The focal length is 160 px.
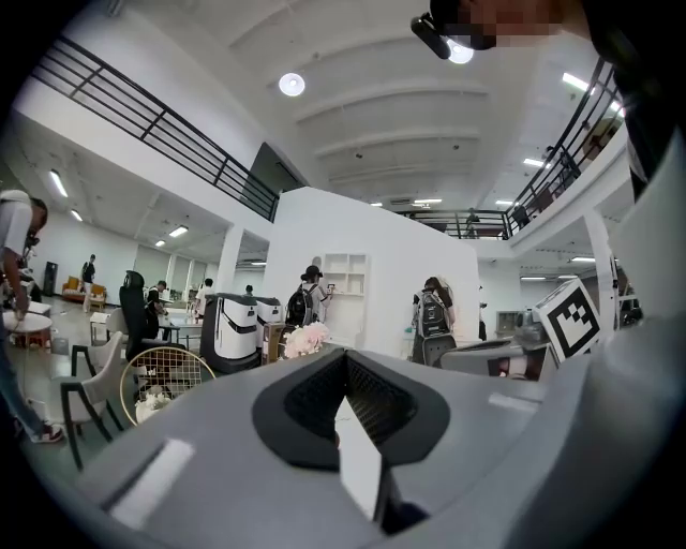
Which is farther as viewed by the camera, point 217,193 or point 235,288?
point 235,288

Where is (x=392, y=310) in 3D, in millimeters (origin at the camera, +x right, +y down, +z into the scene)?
(764, 583, 2376)

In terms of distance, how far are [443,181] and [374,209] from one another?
5.391 meters

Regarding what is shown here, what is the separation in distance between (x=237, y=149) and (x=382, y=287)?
4166 mm

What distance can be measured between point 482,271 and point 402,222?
4.382m

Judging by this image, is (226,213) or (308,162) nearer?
(226,213)

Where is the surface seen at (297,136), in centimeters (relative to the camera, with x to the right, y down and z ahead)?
(-144.9, -434.1, 416.5)

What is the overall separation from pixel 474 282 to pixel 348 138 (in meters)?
5.727

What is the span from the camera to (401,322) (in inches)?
90.47

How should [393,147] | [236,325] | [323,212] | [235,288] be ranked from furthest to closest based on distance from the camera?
[235,288] > [393,147] > [323,212] > [236,325]

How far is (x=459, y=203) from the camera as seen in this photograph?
21.832 feet

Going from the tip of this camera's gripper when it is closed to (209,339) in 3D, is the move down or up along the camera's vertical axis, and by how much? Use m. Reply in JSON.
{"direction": "down", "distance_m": 0.867}

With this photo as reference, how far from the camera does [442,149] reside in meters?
4.314

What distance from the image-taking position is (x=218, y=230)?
3.431 meters

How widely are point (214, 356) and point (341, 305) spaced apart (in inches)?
78.14

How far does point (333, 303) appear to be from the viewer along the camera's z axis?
2577 mm

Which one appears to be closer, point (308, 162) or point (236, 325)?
point (236, 325)

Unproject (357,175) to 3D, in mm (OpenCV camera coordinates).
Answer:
(601, -4009, 6060)

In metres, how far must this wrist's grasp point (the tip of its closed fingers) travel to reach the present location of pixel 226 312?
2.369

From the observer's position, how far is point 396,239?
2588 millimetres

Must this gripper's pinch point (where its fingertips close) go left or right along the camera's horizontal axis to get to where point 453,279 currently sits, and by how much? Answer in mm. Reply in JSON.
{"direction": "right", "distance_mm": 1693}

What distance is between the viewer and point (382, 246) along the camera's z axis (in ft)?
8.671

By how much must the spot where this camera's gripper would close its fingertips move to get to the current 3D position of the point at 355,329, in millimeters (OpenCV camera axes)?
(181, 819, 2258)

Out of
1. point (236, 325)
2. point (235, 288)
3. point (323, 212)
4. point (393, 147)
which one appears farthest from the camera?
point (235, 288)

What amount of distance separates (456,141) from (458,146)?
585mm

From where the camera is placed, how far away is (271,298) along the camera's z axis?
279.5 cm

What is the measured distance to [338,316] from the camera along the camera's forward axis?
2.503 metres
